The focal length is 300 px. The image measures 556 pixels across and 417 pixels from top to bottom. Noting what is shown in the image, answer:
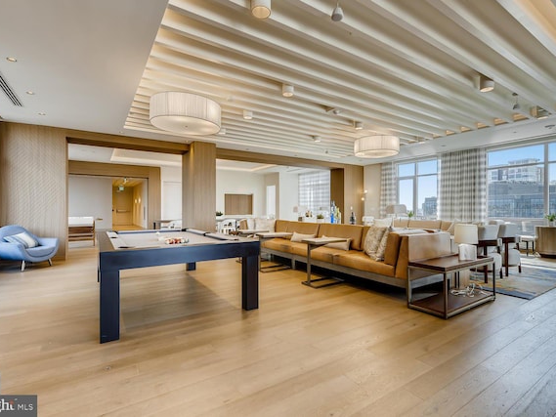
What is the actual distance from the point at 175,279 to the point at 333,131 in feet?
16.1

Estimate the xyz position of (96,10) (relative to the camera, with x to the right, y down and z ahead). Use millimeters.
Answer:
(-1569, -1716, 2578)

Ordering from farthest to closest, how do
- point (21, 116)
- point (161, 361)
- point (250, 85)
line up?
point (21, 116)
point (250, 85)
point (161, 361)

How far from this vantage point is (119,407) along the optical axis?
1827mm

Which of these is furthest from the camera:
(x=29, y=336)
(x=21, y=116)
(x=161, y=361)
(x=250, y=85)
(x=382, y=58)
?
(x=21, y=116)

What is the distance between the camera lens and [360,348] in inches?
102

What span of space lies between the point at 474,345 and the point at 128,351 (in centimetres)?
306

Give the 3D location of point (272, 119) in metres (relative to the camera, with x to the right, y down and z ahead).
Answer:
(-0.12, -1.84, 6.12)

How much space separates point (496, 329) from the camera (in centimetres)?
297

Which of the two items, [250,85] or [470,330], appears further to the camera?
[250,85]

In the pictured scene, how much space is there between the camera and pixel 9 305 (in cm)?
375

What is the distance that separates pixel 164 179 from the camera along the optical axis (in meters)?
12.5

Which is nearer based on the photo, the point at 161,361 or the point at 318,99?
the point at 161,361

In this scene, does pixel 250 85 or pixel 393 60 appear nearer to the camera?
pixel 393 60

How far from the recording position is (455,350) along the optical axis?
2541 millimetres

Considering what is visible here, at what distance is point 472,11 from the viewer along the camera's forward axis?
2.84m

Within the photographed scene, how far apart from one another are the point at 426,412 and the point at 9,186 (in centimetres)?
787

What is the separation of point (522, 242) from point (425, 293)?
6377 mm

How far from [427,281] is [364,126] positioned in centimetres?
395

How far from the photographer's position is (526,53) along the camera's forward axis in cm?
364

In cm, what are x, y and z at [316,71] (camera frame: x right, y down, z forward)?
(52, -185, 399)

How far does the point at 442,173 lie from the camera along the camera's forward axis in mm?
9564

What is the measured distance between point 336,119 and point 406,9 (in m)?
3.43
